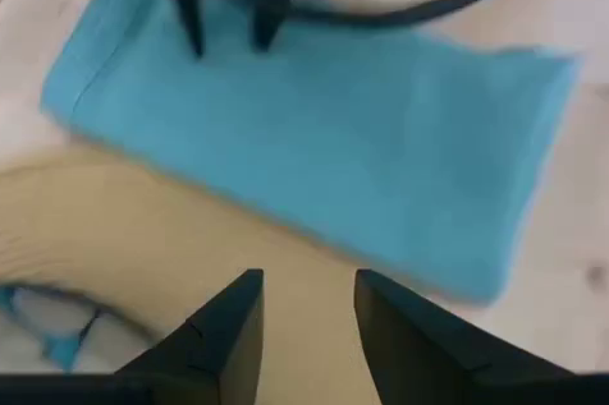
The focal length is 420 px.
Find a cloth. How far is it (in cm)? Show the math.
Location: (371, 133)
Endpoints: (74, 33), (533, 184)
Apparent size = √((533 − 74)² + (184 − 33)²) = 483 px
Physical size ≈ 24.1 cm
Distance = focal length × physical size / apparent size = 420 × 24.1 / 483 = 21.0 cm
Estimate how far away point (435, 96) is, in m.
0.20
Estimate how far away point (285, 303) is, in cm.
18.5
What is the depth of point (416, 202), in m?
0.19
